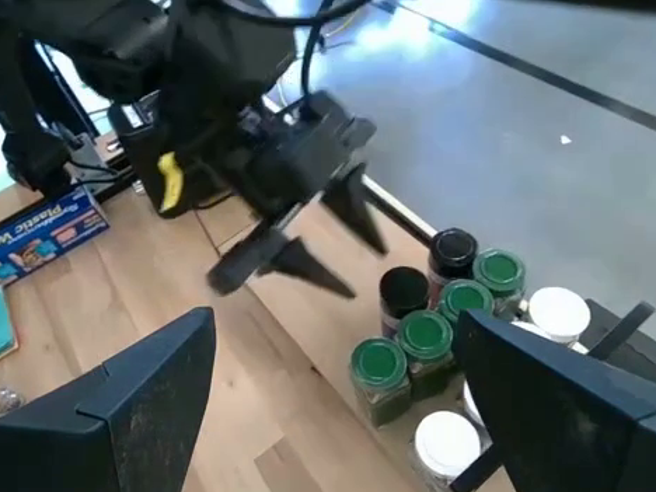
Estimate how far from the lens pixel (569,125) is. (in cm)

187.6 centimetres

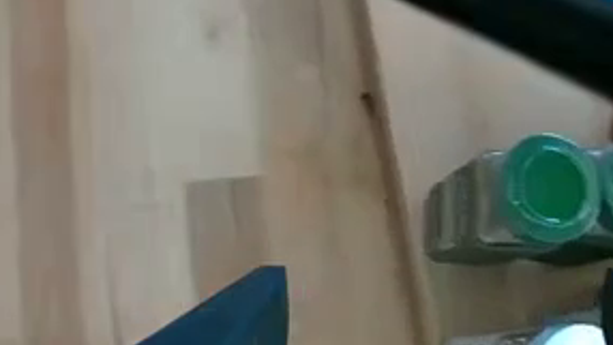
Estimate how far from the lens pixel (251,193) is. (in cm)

40.8 centimetres

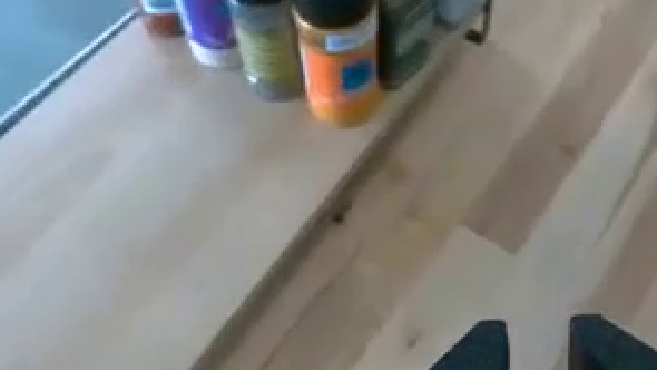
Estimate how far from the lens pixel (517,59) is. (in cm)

55.8 centimetres

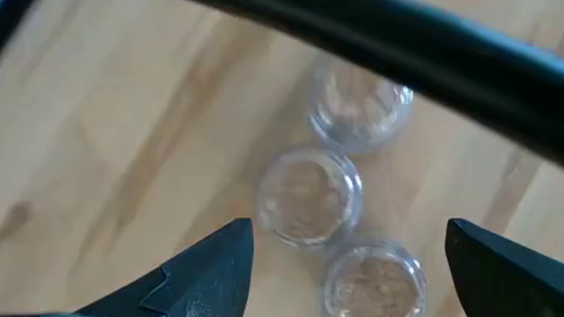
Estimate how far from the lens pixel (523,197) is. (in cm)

17.2 centimetres

